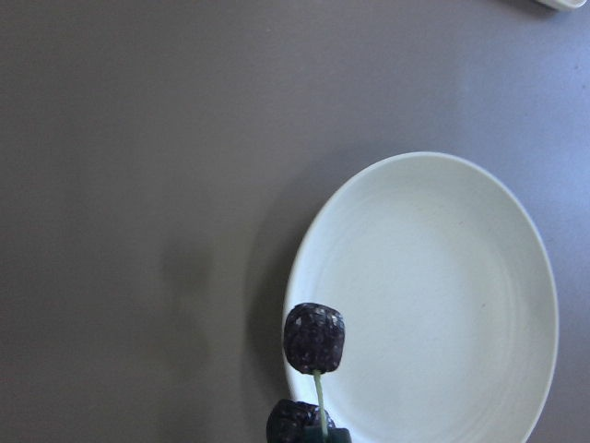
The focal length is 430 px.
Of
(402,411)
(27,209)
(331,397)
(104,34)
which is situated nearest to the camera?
(27,209)

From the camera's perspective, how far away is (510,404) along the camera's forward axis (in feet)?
0.968

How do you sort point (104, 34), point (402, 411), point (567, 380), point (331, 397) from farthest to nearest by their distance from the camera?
point (567, 380), point (402, 411), point (331, 397), point (104, 34)

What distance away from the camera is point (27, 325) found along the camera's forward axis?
7.74 inches

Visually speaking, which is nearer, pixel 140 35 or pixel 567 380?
pixel 140 35

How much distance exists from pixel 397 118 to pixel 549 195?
0.508 ft

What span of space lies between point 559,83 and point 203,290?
1.141ft

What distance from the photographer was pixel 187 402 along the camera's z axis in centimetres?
21.9

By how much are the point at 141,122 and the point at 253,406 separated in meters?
0.164

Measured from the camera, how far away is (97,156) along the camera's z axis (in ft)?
0.710

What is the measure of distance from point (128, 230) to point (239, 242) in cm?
5.8

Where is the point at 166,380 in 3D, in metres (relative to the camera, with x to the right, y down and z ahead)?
(-0.065, 0.079, 0.216)

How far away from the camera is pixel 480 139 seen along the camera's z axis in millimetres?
324

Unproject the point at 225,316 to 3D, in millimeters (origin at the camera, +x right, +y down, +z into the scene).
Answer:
(-38, 50, 231)

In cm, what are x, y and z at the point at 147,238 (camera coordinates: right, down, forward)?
(-7.6, 0.7, 22.1)

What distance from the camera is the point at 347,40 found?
0.931 ft

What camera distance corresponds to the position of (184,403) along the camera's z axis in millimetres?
219

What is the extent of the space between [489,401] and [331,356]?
0.204 meters

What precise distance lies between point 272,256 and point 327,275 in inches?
1.48

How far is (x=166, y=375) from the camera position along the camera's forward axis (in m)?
0.217

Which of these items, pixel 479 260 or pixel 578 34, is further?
pixel 578 34

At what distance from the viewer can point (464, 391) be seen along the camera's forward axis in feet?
0.955
